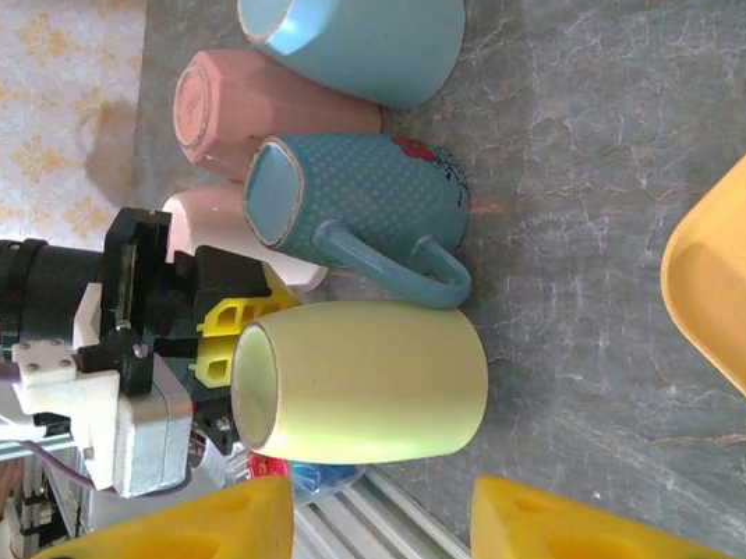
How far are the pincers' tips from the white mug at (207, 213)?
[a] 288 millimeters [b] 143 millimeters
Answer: a
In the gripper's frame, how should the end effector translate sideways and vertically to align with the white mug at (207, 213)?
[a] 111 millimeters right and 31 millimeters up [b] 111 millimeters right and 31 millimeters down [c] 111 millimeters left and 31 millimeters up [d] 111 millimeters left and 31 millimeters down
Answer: d
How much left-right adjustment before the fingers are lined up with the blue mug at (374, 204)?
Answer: 4 millimeters left
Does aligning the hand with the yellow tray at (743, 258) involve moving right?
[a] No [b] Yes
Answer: b
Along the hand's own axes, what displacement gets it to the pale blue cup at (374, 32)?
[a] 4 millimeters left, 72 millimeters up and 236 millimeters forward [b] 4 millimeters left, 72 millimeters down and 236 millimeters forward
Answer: a
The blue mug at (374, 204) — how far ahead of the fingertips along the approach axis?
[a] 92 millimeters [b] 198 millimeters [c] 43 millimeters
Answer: b
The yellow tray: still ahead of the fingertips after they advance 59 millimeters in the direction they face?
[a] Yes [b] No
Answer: a
